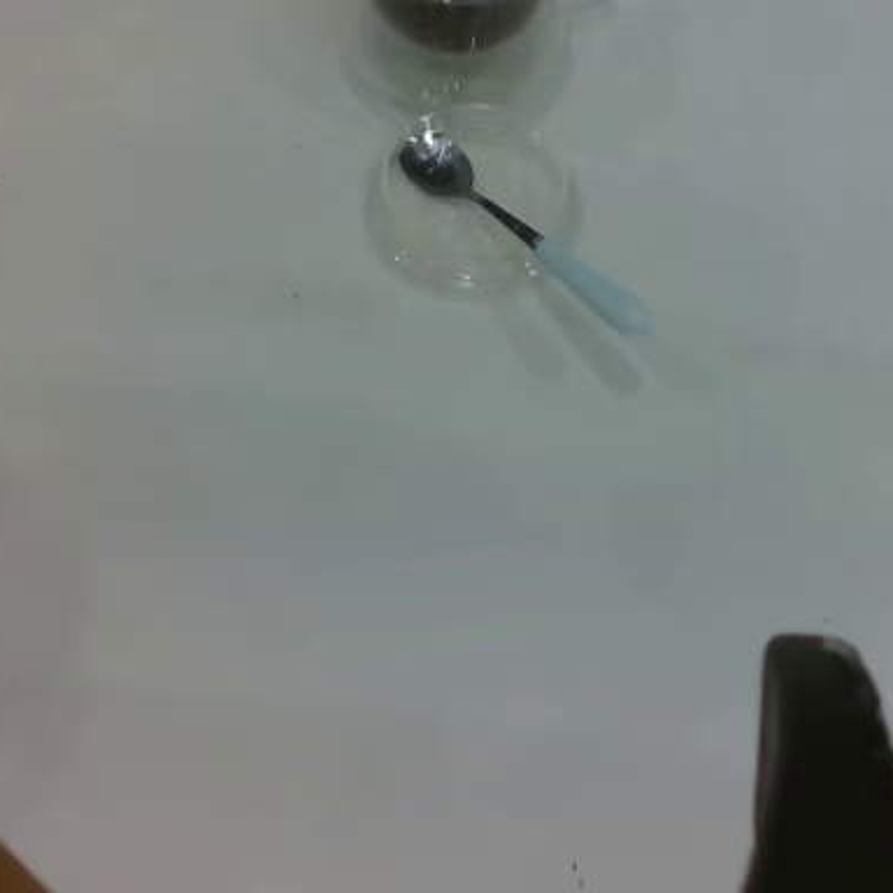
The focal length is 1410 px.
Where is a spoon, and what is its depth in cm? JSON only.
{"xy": [433, 159], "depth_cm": 57.8}
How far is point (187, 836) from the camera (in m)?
0.437
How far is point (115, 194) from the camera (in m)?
0.564
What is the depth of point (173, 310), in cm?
53.7
